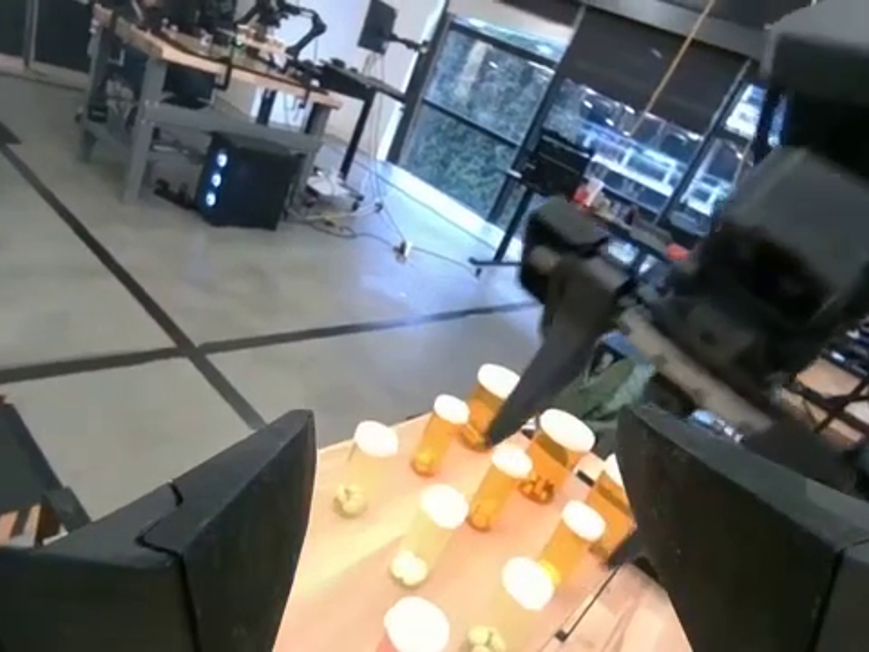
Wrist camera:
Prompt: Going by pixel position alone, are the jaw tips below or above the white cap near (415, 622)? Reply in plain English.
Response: The jaw tips appear above the white cap near (415, 622) in the shot.

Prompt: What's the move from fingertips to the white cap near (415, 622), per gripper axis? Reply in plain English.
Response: 0.009 m left, 0.152 m down and 0.101 m forward, relative to the hand.

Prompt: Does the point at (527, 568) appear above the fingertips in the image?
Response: No.

